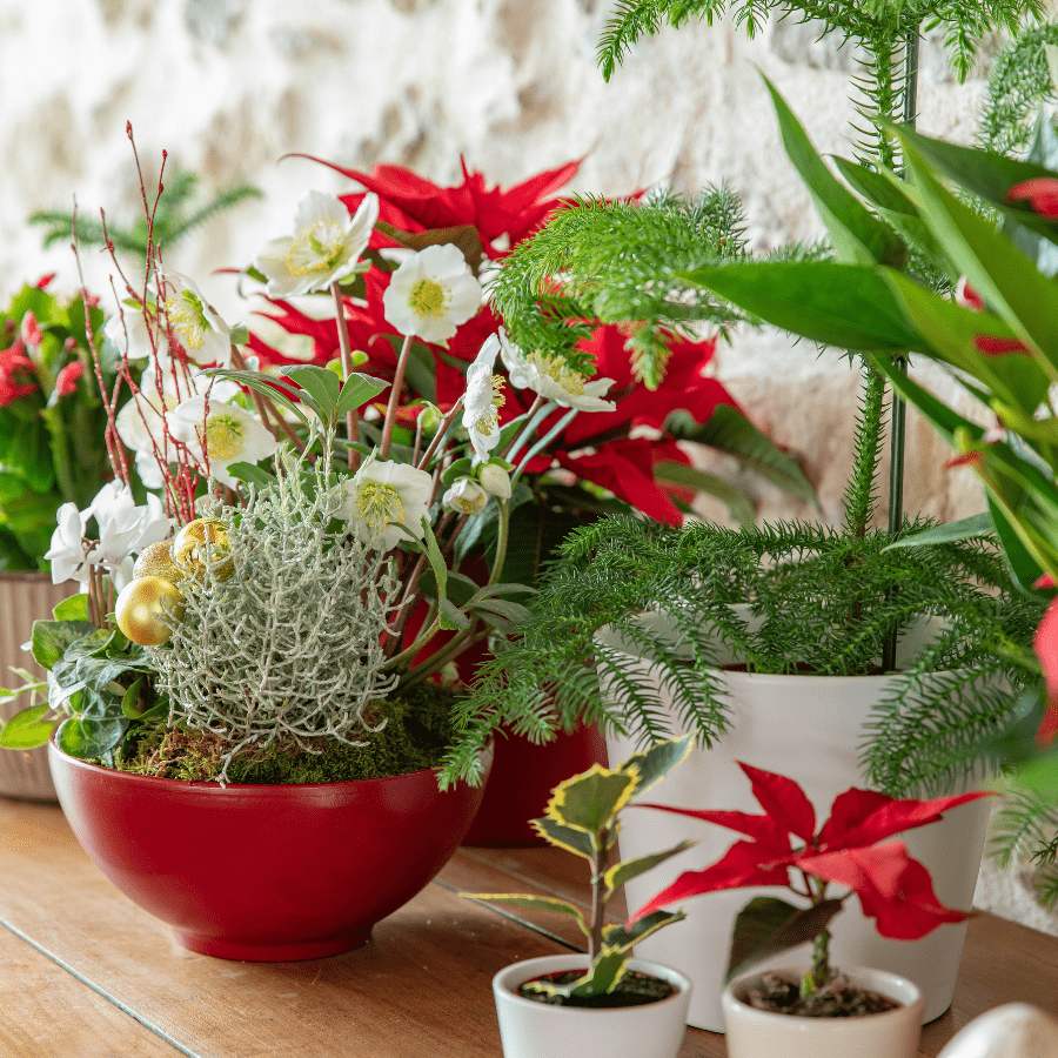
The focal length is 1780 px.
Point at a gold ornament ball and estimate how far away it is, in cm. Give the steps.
Location: (148, 610)
Opposite edges: (133, 642), (162, 580)
Size in the image = sqrt((162 - 133)^2 + (642 - 580)^2) = 68 px
Real size ≈ 3.9 cm
Distance = focal length * real size / size in the image = 1780 * 3.9 / 68 = 102.1 cm
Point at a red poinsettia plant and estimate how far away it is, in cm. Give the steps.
Location: (439, 370)
Opposite edges: (316, 159), (749, 511)
Size in the image = sqrt((749 - 316)^2 + (511 - 159)^2) = 558 px
Real size ≈ 40.7 cm
Distance = focal length * real size / size in the image = 1780 * 40.7 / 558 = 129.8 cm
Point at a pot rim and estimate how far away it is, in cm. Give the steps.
Location: (263, 788)
Opposite edges: (48, 752), (486, 777)
Size in the image = sqrt((486 - 48)^2 + (777 - 752)^2) = 439 px
Real size ≈ 24.9 cm
Distance = focal length * real size / size in the image = 1780 * 24.9 / 439 = 101.0 cm
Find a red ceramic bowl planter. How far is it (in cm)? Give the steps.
Location: (263, 852)
Opposite edges: (80, 842), (447, 859)
Size in the image = sqrt((447 - 80)^2 + (859 - 842)^2) = 367 px
Real size ≈ 21.2 cm
Distance = focal length * real size / size in the image = 1780 * 21.2 / 367 = 102.8 cm
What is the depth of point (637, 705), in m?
0.95
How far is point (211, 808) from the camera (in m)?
1.01
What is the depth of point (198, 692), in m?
1.00
